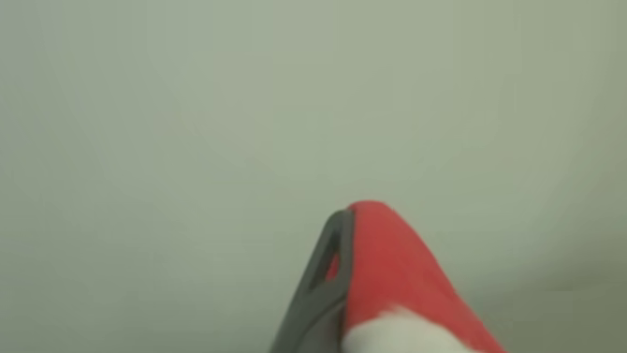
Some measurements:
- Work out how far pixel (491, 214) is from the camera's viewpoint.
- 68.1 centimetres.
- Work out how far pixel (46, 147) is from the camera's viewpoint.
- 48.9 centimetres.
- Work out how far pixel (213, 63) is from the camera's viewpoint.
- 50.9 centimetres.
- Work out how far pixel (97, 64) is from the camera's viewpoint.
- 48.0 centimetres.
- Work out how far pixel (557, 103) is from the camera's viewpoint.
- 64.4 centimetres.
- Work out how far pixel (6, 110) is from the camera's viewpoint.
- 47.0 centimetres.
